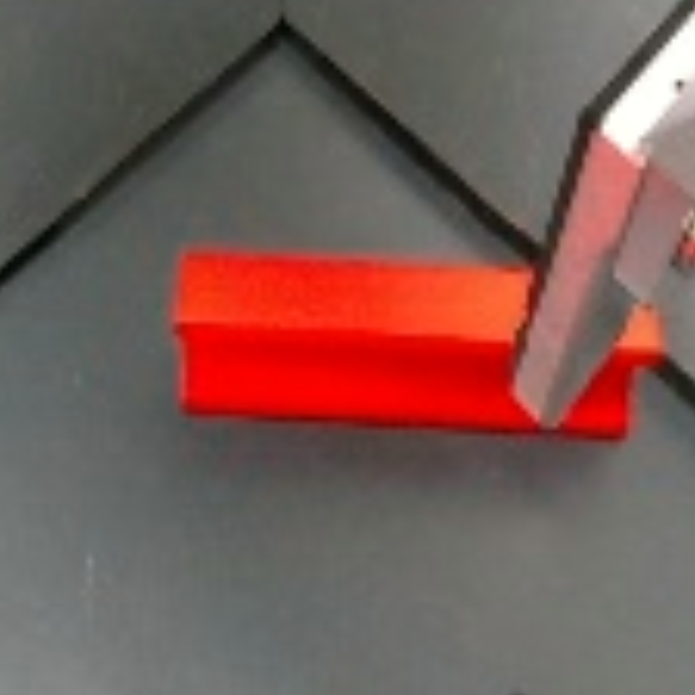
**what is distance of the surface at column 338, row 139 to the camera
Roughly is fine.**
The camera is 15 inches from the surface at column 338, row 139.

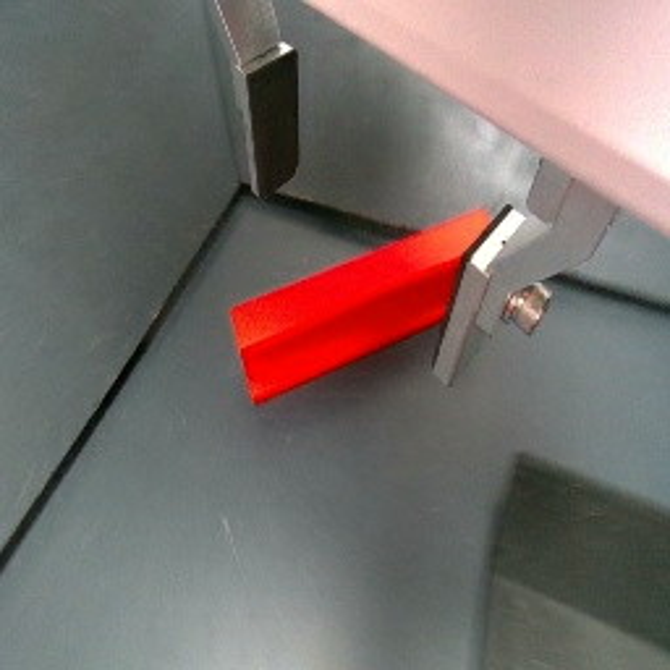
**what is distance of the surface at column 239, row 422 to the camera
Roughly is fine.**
The camera is 9 inches from the surface at column 239, row 422.

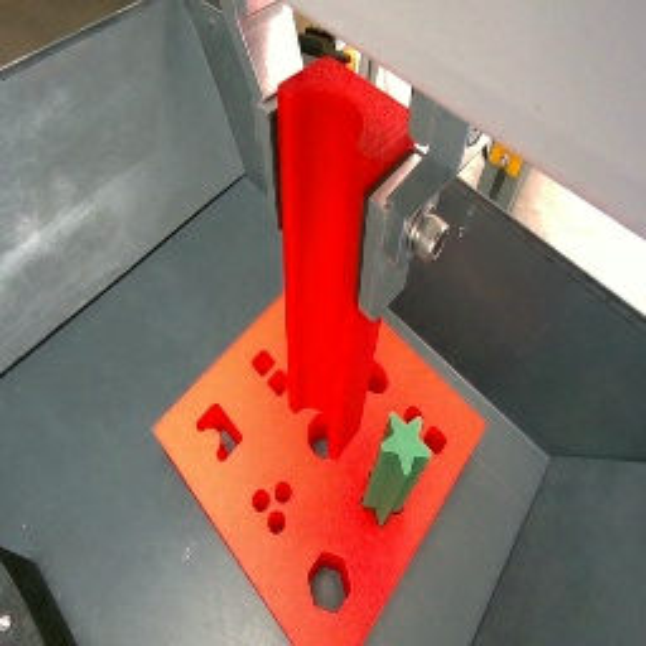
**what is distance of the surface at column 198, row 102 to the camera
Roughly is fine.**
The camera is 22 inches from the surface at column 198, row 102.

